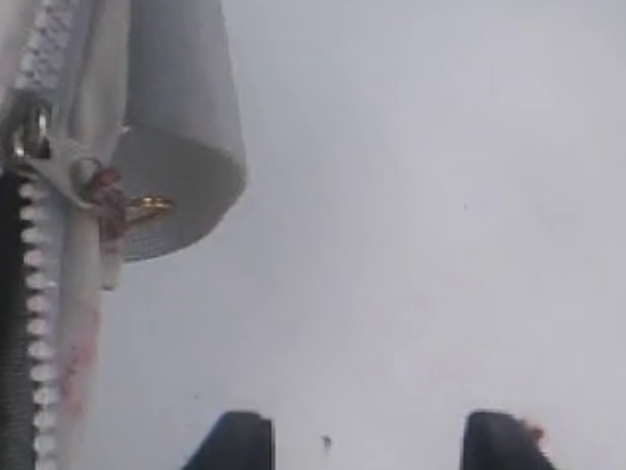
**Question:** What's the spatial distance between the counter at (521, 177) and the spot at pixel (523, 60)? Use inches. Round it.
**Answer:** ~2 in

**Question:** Along the viewing direction, how far away is the spot at pixel (508, 64)? Use inches. Round it.
**Answer:** ~16 in

**Question:** What's the depth of the counter at (521, 177) in this frame? Use inches. Round it.
**Answer:** ~15 in

**Question:** How far away does the spot at pixel (523, 60) sit from the point where this was shot? Use inches. Round it.
**Answer:** ~16 in

**Question:** Where along the depth axis is the spot at pixel (541, 262), counting from the camera? Use inches. Round it.
**Answer:** ~15 in

**Question:** Estimate depth: the spot at pixel (298, 20). Use inches. Round it.
**Answer:** ~14 in

**Question:** Distance between the spot at pixel (589, 270) and the spot at pixel (298, 20) please
Use inches. Round it.
**Answer:** ~6 in

**Question:** Which one is farther, camera-wise: the spot at pixel (258, 340) or the spot at pixel (589, 270)?
**Answer:** The spot at pixel (589, 270)

